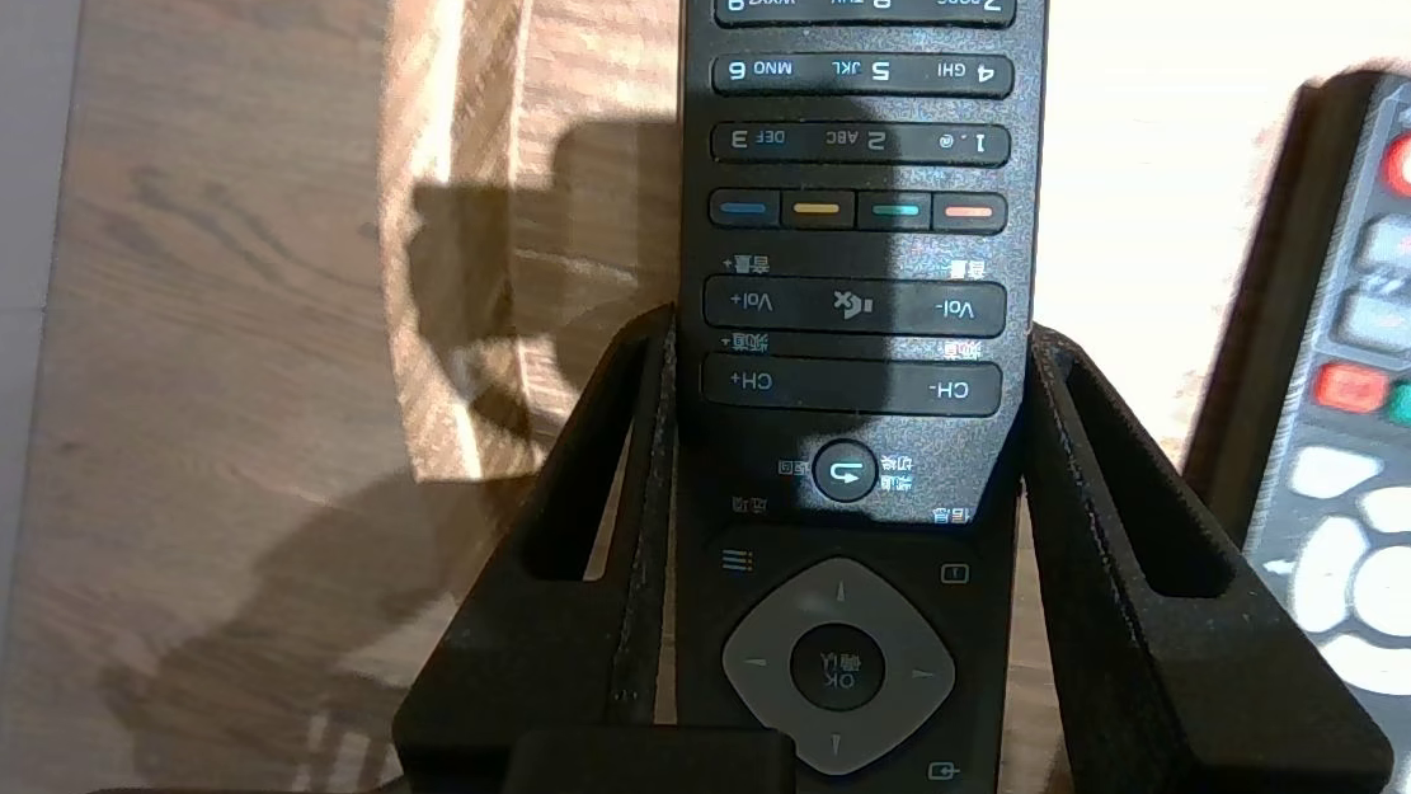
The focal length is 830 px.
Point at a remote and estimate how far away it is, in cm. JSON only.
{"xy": [861, 111], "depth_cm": 9.4}
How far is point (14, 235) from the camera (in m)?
0.745
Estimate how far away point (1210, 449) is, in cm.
12.7
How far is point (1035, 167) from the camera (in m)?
0.093
